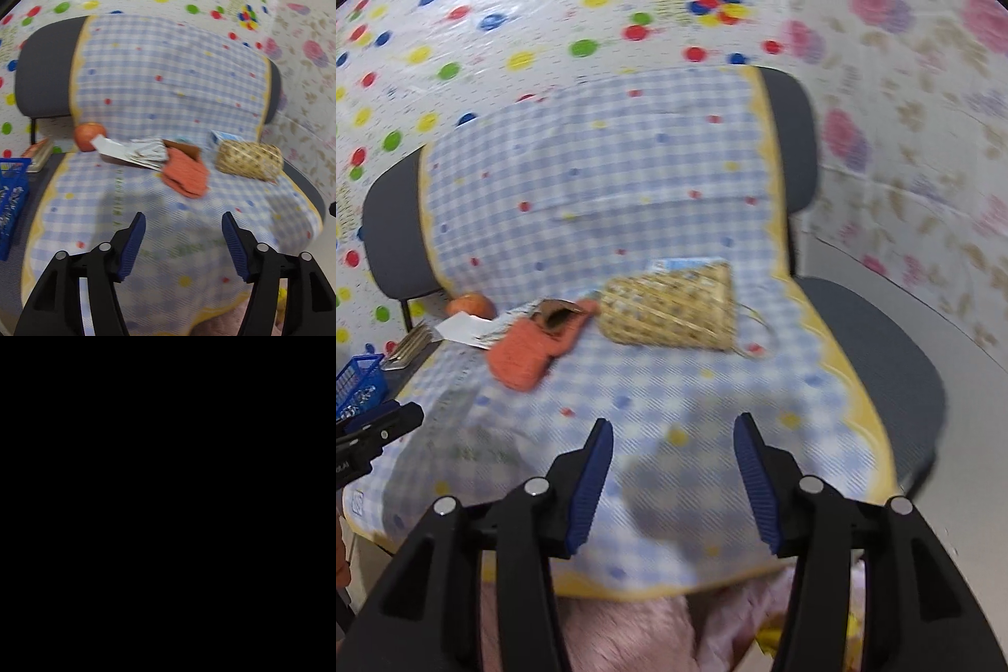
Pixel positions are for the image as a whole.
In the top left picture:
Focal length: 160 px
Query: Say which is more distant from the camera: the blue checked cloth at (155, 77) or the orange knitted cloth at (185, 175).
Result: The blue checked cloth.
Query: How much is the width of the orange knitted cloth at (185, 175) in mm?
Result: 73 mm.
